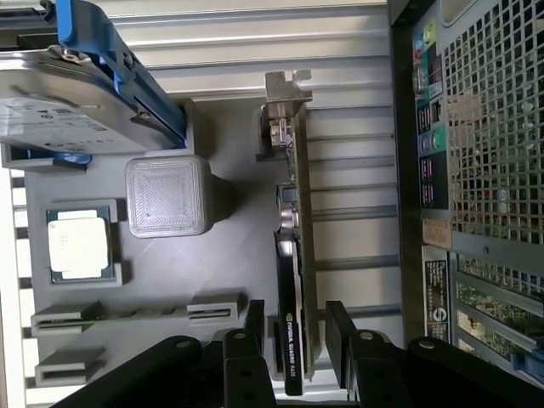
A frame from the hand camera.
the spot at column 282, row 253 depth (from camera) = 0.185 m
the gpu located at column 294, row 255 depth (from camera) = 0.183 m
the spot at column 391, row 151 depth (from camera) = 0.261 m
